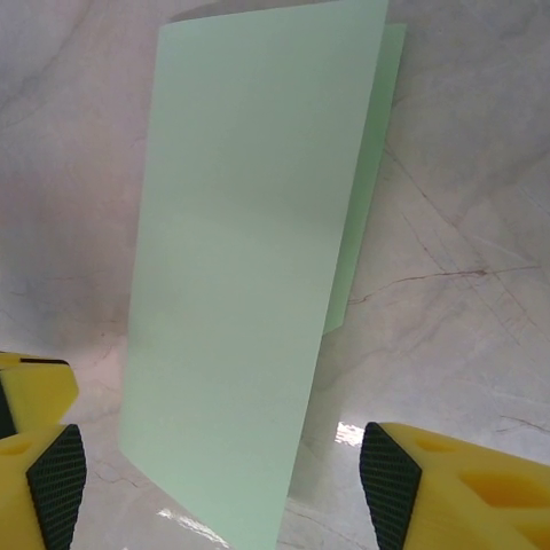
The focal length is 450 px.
* **wrist frame vert delta from the gripper axis to the pale green paper at (261, 92) (metres; positive means down):** -0.061
* **the pale green paper at (261, 92) left/right of gripper:** right
* **the pale green paper at (261, 92) distance from viewpoint (metres):** 0.162
